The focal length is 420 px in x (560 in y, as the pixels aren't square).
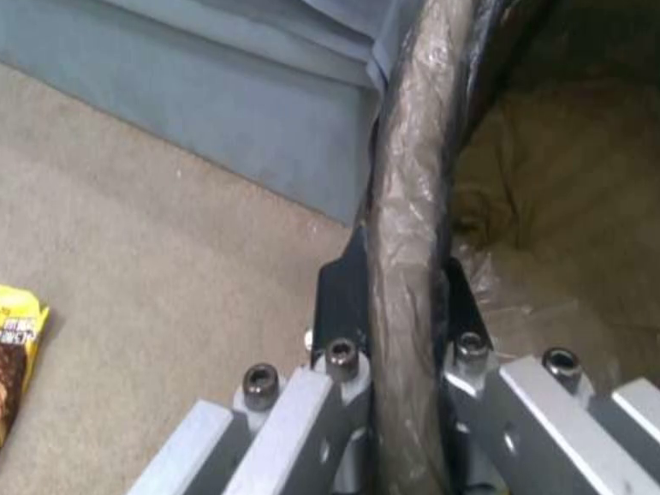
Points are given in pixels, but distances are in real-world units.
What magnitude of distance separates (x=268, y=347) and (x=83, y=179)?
37.6cm

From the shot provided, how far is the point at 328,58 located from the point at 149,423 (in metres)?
0.34

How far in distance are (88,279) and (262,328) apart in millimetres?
238

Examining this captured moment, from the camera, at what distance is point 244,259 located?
1.894ft

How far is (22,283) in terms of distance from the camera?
55.2 centimetres

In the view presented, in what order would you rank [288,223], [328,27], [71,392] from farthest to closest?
[288,223]
[71,392]
[328,27]

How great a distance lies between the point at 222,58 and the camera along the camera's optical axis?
51.8 centimetres

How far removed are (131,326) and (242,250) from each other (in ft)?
0.51

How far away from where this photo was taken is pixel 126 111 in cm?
70.3

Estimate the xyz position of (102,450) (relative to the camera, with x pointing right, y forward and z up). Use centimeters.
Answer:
(-23.4, 44.2, -15.7)

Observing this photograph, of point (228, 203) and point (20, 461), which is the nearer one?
point (20, 461)

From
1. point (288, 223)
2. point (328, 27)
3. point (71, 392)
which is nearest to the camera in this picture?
point (328, 27)

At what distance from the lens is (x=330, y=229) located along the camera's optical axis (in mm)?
602

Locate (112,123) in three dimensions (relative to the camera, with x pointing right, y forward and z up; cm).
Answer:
(-36.8, 72.2, 15.7)

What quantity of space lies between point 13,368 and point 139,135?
339 mm

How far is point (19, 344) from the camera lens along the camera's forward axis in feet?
1.57

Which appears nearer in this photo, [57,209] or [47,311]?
[47,311]

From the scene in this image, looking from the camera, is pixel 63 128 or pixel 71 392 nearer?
pixel 71 392

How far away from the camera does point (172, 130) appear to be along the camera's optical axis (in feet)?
2.20

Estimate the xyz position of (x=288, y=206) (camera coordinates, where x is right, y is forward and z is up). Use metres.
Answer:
(-0.061, 0.626, 0.045)

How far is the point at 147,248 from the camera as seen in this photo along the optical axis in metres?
0.59

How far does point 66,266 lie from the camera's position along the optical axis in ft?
1.86

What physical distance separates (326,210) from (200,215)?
184 mm
